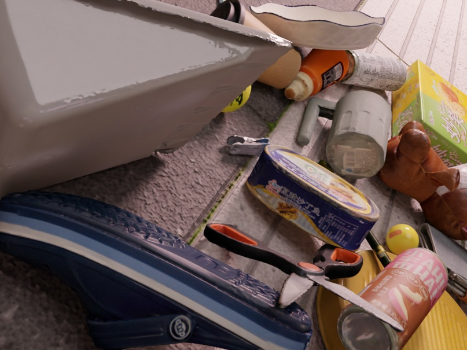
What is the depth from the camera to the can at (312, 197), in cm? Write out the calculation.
Edge pixels: (256, 162), (369, 231)
Physical span parallel to the image plane ~ 14.8 cm
Span in the image = sqrt((369 - 256)**2 + (231 - 162)**2) = 132 px
Focal length ~ 530 px
Distance = focal length * physical span / span in the image = 530 * 14.8 / 132 = 59.4 cm
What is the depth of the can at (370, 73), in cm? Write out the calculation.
Edge pixels: (353, 67), (406, 78)
Physical span parallel to the image plane ~ 9.3 cm
Span in the image = sqrt((406 - 353)**2 + (78 - 67)**2) = 54 px
Distance = focal length * physical span / span in the image = 530 * 9.3 / 54 = 91.3 cm
